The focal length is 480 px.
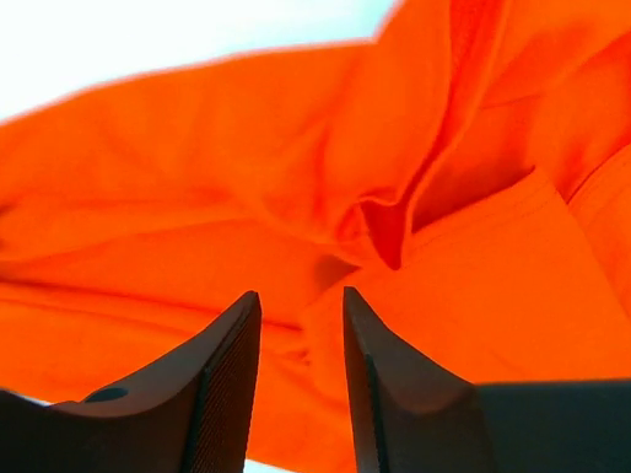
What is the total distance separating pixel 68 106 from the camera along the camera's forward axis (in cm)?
28.6

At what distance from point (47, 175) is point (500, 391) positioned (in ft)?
1.083

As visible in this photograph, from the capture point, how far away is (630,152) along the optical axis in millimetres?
187

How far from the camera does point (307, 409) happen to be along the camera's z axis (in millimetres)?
278

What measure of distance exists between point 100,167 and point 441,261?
0.675 ft

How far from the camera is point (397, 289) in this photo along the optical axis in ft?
0.770

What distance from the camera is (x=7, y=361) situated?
1.253ft

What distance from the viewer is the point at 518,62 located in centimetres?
18.6

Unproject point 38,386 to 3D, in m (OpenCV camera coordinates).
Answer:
(-0.218, 0.118, 0.376)

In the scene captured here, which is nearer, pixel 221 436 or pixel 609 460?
pixel 609 460

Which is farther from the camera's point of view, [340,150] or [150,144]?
[150,144]

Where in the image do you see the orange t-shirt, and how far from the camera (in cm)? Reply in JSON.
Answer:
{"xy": [167, 184], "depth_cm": 27.3}

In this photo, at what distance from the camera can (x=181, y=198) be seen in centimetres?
27.2

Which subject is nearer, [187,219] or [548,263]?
[548,263]

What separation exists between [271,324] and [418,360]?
19.3cm

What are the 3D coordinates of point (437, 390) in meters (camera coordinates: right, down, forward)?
(0.019, 0.023, 0.074)

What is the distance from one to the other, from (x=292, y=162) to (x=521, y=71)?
0.109 m

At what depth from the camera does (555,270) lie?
207 mm
